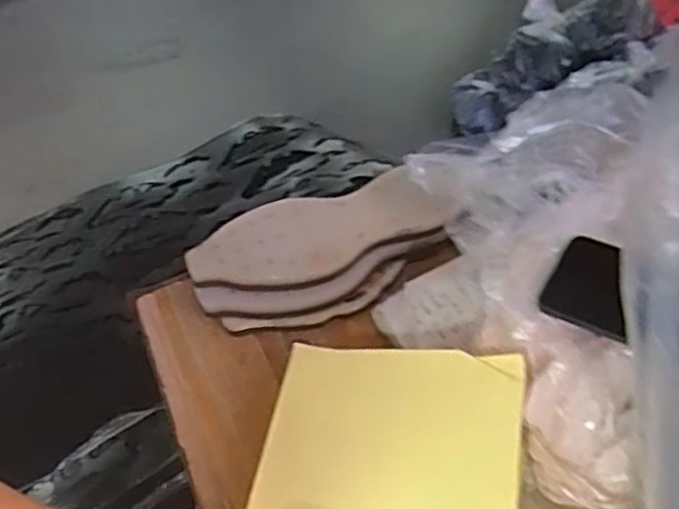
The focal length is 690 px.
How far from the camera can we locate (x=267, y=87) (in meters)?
2.105

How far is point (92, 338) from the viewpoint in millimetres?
1085

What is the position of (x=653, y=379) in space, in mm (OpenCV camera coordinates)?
(130, 52, 289)

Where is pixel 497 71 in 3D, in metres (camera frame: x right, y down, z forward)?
(0.418, -0.487, 1.838)

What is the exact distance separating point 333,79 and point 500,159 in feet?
5.101

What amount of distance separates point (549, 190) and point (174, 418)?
15.22 inches

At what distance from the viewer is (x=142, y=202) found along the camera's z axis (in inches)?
51.75

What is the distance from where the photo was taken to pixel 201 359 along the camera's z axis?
65.7 centimetres

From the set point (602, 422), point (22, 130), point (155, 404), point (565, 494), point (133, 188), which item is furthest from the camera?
point (22, 130)

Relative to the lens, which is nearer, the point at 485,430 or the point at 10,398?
the point at 485,430

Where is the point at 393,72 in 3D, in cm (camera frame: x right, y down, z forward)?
(16.5, -56.0, 212.5)

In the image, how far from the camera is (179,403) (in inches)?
24.87

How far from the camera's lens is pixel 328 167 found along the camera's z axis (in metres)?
1.299

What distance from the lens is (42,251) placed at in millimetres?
1240

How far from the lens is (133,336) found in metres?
1.099

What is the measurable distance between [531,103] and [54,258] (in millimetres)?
922

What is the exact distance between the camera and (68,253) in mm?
1233

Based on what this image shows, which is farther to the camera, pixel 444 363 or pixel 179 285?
pixel 179 285

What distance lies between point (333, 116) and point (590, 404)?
1708 mm

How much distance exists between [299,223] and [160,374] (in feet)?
0.654

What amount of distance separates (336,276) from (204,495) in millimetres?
226

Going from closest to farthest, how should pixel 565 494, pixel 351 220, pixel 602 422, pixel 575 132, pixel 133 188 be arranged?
1. pixel 602 422
2. pixel 565 494
3. pixel 575 132
4. pixel 351 220
5. pixel 133 188

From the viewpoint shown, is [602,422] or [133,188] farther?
[133,188]
